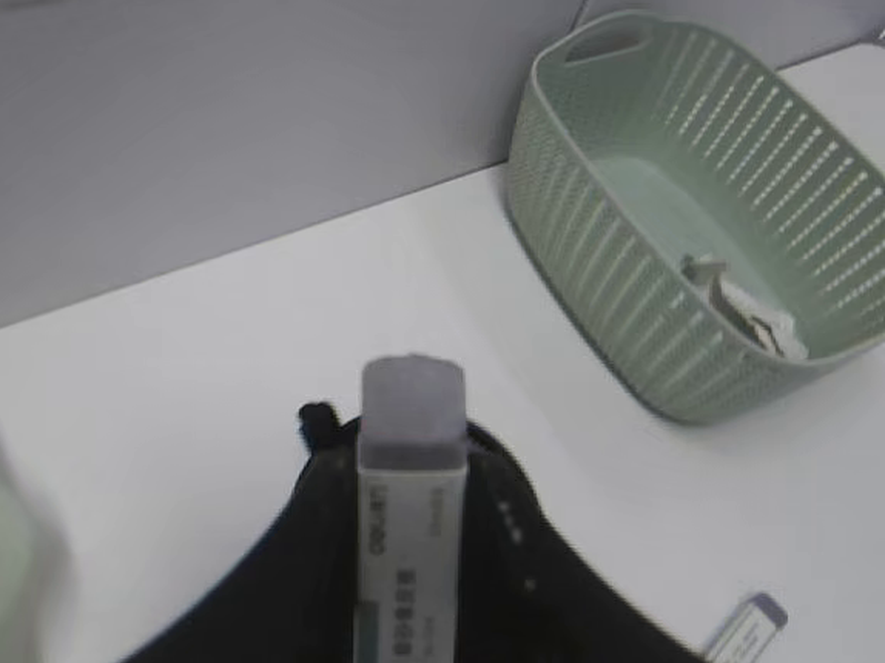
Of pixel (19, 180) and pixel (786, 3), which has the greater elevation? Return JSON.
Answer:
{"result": "pixel (19, 180)"}
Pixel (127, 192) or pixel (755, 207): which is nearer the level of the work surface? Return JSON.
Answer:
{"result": "pixel (755, 207)"}
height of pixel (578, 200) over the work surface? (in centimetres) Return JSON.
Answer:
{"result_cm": 7.1}
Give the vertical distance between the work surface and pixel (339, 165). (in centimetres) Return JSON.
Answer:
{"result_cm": 4.2}
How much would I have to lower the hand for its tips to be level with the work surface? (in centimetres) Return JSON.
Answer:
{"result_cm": 20.3}
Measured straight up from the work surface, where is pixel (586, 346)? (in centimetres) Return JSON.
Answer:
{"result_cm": 0.0}
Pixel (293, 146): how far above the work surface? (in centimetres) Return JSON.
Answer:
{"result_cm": 6.5}
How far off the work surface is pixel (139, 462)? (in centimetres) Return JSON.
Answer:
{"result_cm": 0.0}
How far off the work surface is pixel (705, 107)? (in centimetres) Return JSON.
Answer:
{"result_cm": 4.9}
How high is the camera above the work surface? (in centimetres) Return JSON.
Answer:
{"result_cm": 31.8}
